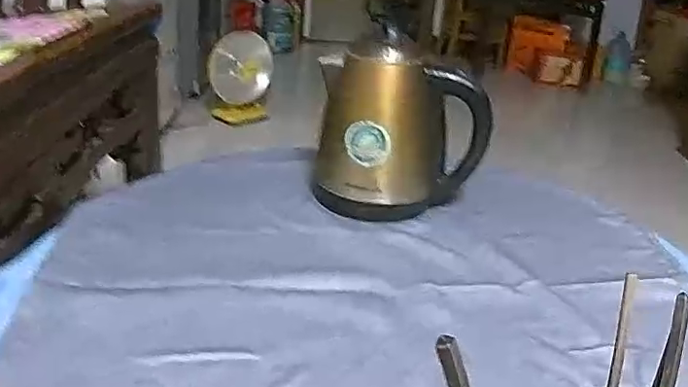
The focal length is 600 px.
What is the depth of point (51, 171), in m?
0.695
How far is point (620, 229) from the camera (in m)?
0.770
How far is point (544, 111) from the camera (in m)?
3.394
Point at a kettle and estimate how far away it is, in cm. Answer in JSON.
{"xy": [379, 165], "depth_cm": 69.4}
